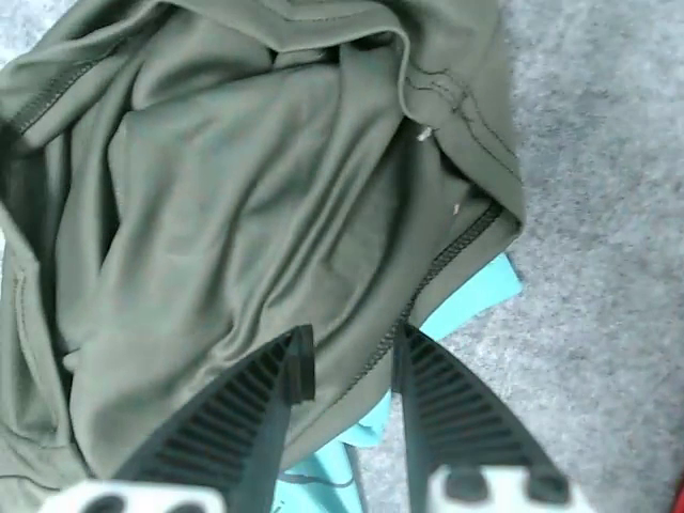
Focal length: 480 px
<question>How far apart, point to point, are the spot at <606, 453> and the spot at <242, 352> in cm?</question>
<answer>Best guess: 17.2 centimetres.</answer>
<question>Estimate the distance that separates the spot at <392, 457> and the spot at <633, 35>. Use cm.</question>
<answer>About 19.7 centimetres apart.</answer>
<question>What is the range offset of the spot at <606, 453> behind the spot at <285, 199> in cm?</question>
<answer>By about 6.6 centimetres.</answer>
<question>Is the spot at <447, 330> nearer to the point the photo was taken from than the spot at <242, 352>? Return a boolean.</question>
<answer>False</answer>
<question>How far is the spot at <392, 457> from where the picture was taken in cm?</question>
<answer>Maybe 22.2 centimetres.</answer>
